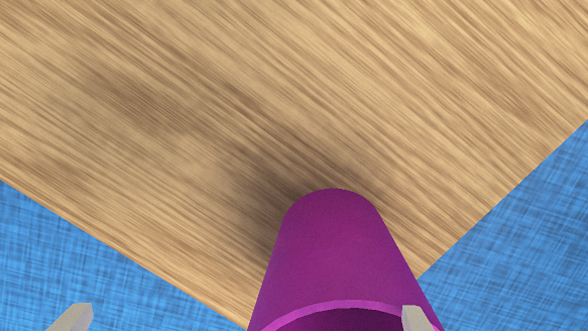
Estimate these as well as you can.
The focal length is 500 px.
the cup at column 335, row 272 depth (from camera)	0.162 m
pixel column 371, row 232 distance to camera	0.198 m
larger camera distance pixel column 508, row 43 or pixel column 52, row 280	pixel column 52, row 280
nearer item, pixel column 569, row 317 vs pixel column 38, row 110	pixel column 38, row 110
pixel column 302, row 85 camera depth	0.223 m
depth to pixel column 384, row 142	0.233 m
